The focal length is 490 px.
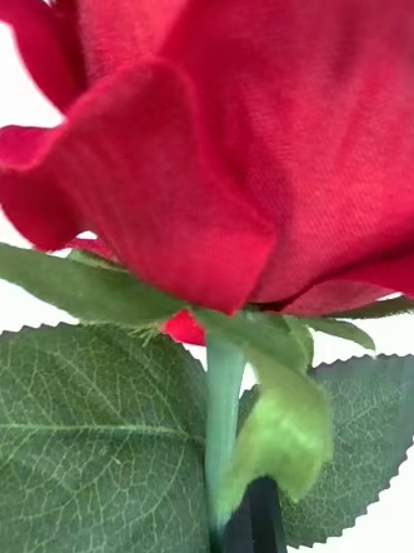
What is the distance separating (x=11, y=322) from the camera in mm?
279

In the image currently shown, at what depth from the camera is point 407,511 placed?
325 mm

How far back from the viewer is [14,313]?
0.279m

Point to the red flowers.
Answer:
[289, 64]

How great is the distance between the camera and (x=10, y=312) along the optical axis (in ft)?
0.916
